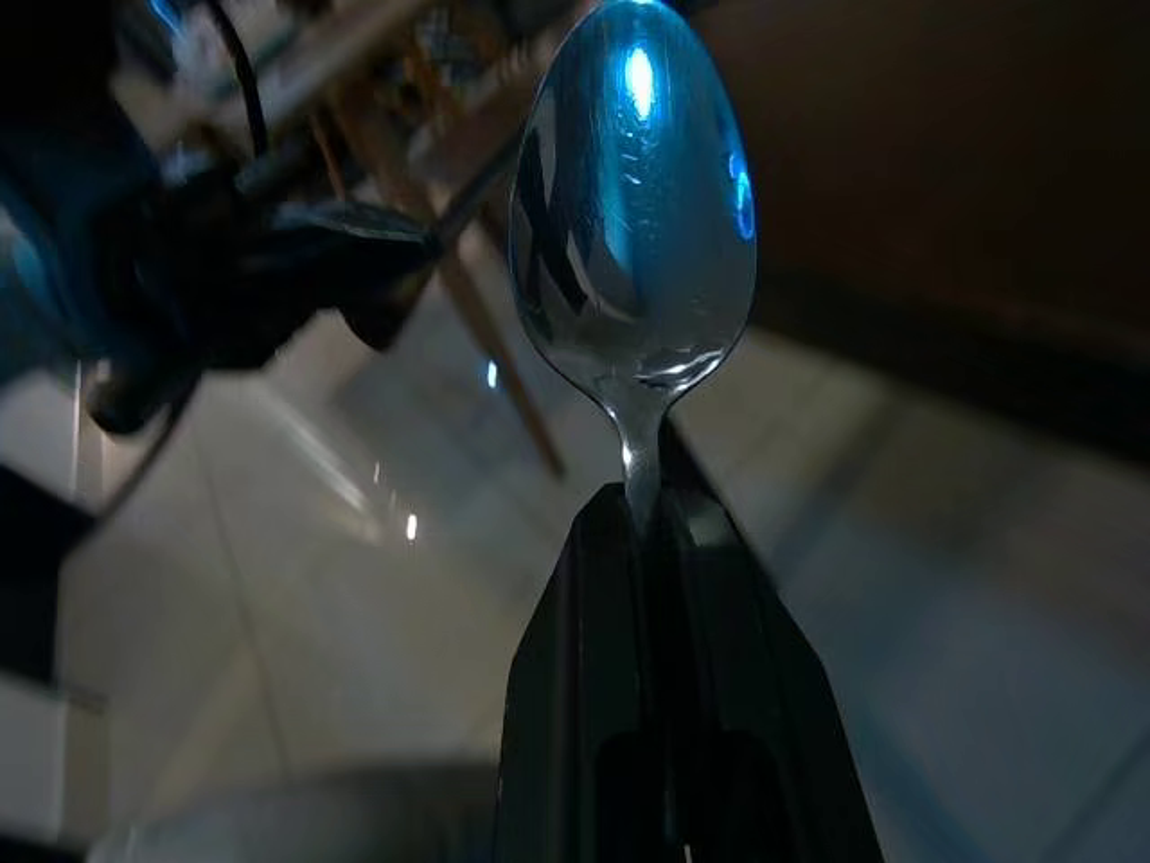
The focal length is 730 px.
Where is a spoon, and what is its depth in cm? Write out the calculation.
Position in the image: (633, 205)
Edge pixels: (511, 268), (753, 268)
Size in pixels = 753 - 511 = 242 px
Physical size ≈ 4.1 cm
Depth = focal length · physical size / size in pixels = 730 · 4.1 / 242 = 12.4 cm
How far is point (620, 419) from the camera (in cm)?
11.5
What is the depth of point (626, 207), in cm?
11.5
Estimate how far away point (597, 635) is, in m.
0.072
